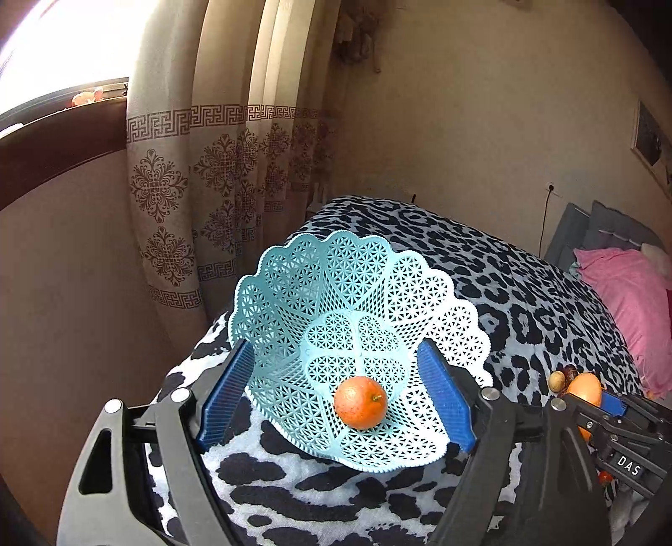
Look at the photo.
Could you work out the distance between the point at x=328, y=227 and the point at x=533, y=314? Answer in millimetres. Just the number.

345

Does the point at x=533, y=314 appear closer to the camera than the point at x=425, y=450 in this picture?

no

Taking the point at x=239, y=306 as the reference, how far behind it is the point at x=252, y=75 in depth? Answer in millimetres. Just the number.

325

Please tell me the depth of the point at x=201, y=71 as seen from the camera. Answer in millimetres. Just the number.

334

